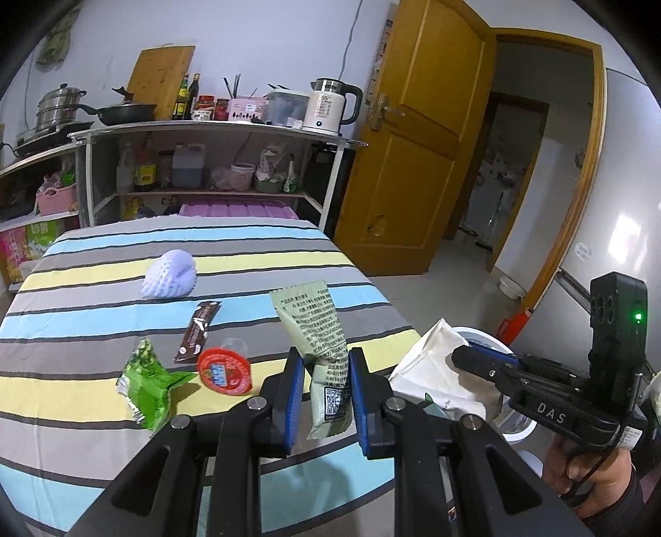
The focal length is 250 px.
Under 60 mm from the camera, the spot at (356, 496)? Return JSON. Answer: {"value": false}
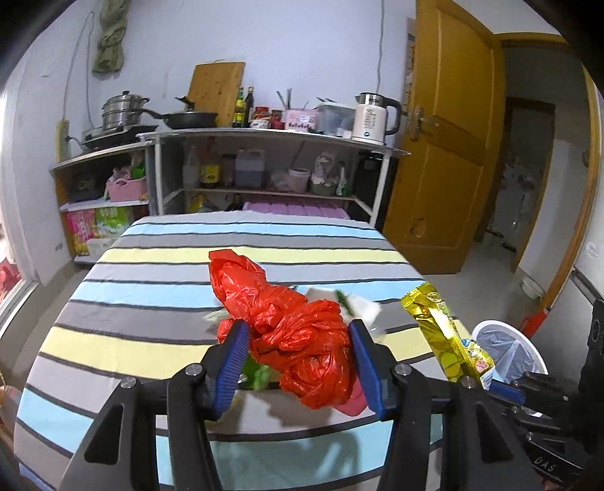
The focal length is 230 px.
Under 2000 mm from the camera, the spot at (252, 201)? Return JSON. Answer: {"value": true}
